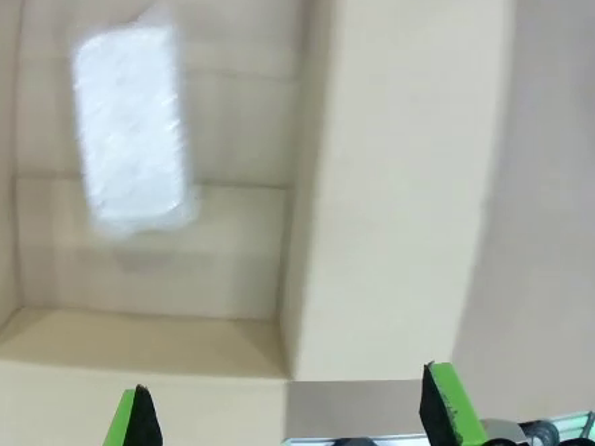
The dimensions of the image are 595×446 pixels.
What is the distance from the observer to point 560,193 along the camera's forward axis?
45.8 centimetres

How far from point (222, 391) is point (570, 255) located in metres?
0.391

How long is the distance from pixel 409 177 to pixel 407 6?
113mm

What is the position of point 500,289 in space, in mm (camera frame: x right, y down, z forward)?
(212, 66, 475)

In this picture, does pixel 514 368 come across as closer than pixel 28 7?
No

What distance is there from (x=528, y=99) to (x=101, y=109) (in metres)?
0.381

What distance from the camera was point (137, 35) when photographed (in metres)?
0.320

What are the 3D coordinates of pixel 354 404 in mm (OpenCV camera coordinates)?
(62, 189, 485)

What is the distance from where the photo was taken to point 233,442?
340mm

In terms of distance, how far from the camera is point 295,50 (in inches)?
15.19

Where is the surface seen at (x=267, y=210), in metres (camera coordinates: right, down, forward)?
(-0.026, -0.011, 0.417)

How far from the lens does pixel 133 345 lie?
0.373 metres

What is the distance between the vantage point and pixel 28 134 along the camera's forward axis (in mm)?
372

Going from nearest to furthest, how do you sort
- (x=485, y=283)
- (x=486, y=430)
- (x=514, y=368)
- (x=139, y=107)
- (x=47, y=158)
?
(x=486, y=430), (x=139, y=107), (x=47, y=158), (x=485, y=283), (x=514, y=368)

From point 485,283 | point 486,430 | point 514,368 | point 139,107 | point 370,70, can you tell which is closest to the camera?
point 486,430

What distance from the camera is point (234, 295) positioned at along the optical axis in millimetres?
432

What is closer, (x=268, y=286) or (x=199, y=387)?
(x=199, y=387)

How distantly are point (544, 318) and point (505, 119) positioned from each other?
22.8cm

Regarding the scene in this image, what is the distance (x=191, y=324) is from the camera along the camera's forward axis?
419 millimetres

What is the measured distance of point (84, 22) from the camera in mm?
356

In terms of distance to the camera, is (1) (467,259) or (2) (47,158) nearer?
(1) (467,259)

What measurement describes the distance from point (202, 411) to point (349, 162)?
8.27 inches

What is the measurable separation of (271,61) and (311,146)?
95 mm
